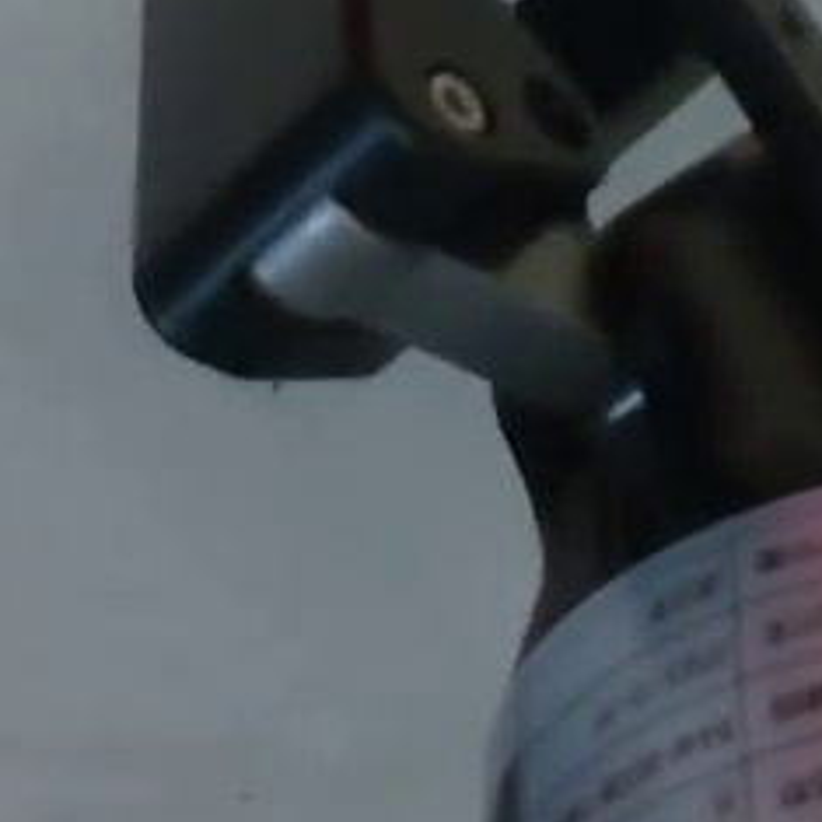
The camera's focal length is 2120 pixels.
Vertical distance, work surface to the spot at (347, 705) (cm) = 0.0
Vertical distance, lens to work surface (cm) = 31.3
